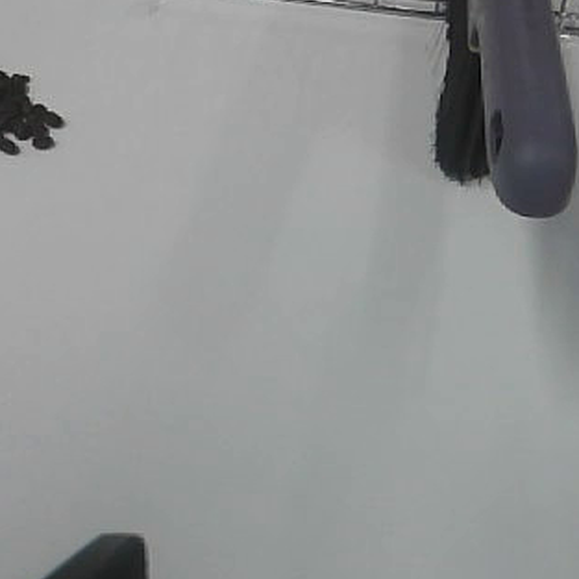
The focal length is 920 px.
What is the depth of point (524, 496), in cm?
38.2
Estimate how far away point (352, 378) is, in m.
0.411
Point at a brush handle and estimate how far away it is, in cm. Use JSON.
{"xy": [513, 24], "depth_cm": 33.1}
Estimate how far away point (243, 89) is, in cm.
51.3
